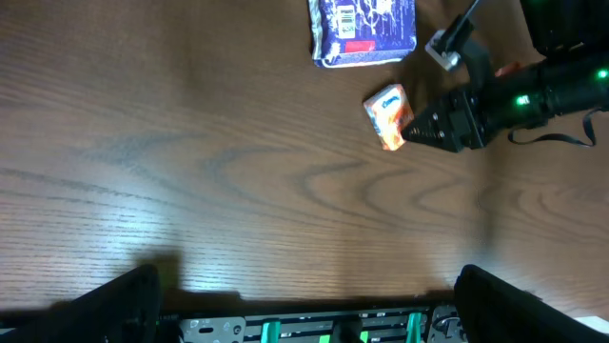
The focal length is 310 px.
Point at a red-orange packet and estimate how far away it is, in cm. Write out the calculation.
Pixel: (387, 106)
Edge pixels: (381, 91), (404, 142)
Apparent span = sqrt((404 - 381)**2 + (142 - 91)**2) = 56 px
True span ~ 7.8 cm
Depth = focal length * true span / apparent span = 310 * 7.8 / 56 = 43.2 cm
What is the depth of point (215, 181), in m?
0.355
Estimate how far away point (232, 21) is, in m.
0.339
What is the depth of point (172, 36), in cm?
31.8
